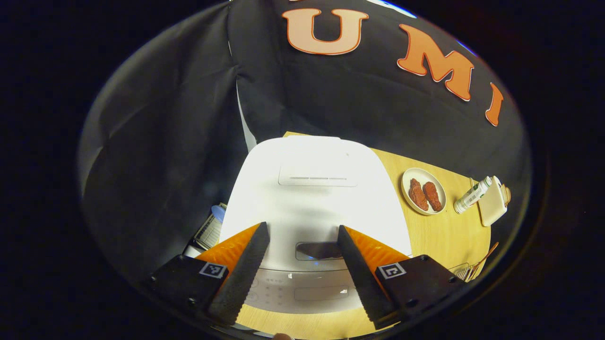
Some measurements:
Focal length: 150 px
Q1. What is the depth separation between the small round plate @ (423, 191) and pixel (361, 94), the farther of the two? Report lengths in inches.
A1. 3.2

Q2. which is deeper the white rice cooker @ (314, 188) or pixel (417, 192)
A2. pixel (417, 192)

Q3. The dark oblong button @ (317, 250) is how far from the camera? Report lengths in inches.
A3. 5.5

Q4. Please compute the straight-line distance between the small round plate @ (423, 191) and the white rice cooker @ (314, 188). Report lengths in inches.
A4. 17.3

Q5. the depth at pixel (242, 87)? Report lengths in inches.
A5. 23.2

Q6. What depth would a depth sensor at the camera report for pixel (193, 181)? Report lengths in inches.
A6. 21.9

Q7. Distance of pixel (389, 140) from the lens? Report lengths in inches.
A7. 22.5

Q8. If you measured straight from pixel (361, 94) to the dark oblong button @ (317, 250) with a ruler, what would you get? Report lengths in inches.
A8. 22.7

